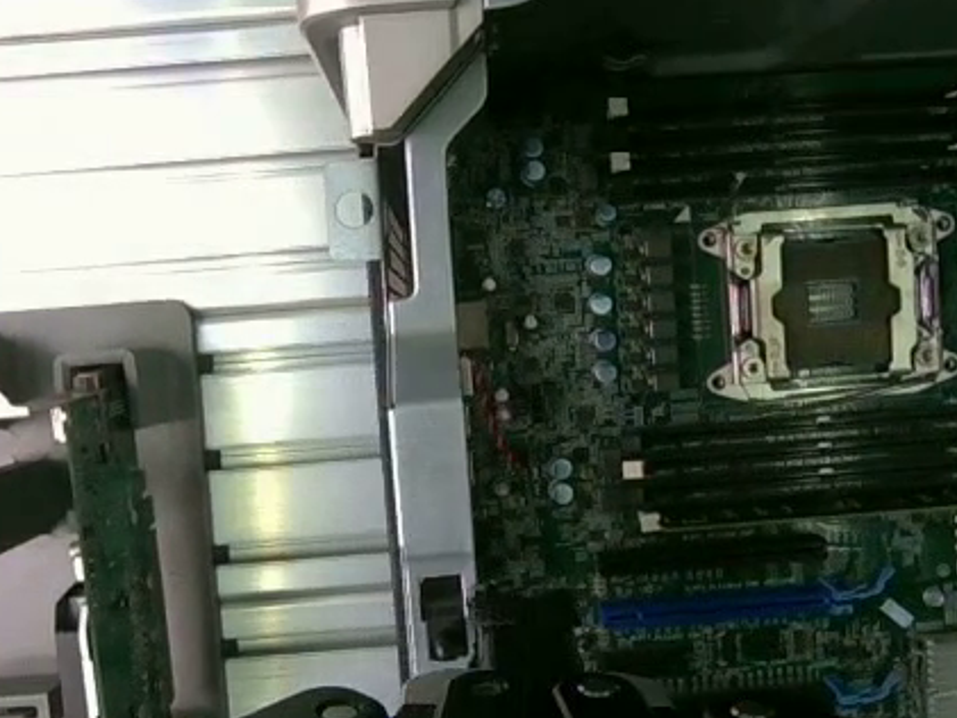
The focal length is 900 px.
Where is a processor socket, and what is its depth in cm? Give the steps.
Pixel: (830, 285)
Opposite edges: (729, 306), (938, 295)
Apparent span = sqrt((938 - 729)**2 + (306 - 295)**2) = 209 px
Real span ~ 8.3 cm
Distance from the camera = focal length * real span / apparent span = 900 * 8.3 / 209 = 35.7 cm
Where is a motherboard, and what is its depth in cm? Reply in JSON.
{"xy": [821, 346], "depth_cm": 35.0}
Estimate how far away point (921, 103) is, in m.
0.35
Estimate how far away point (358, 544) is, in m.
0.37
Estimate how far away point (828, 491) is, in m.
0.35
